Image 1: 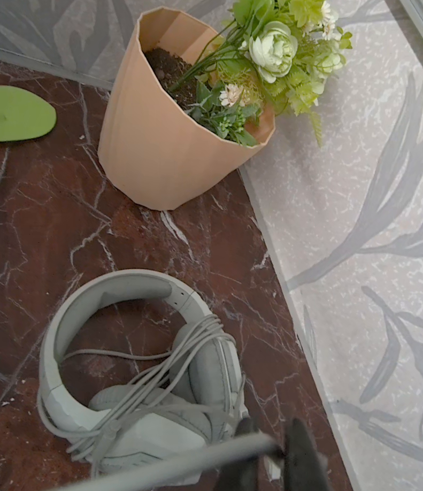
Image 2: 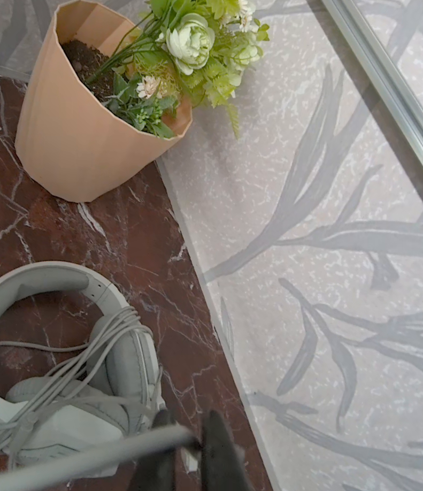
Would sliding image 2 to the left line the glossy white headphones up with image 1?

no

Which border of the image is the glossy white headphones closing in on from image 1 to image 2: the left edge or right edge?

left edge

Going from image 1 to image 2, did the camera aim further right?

yes

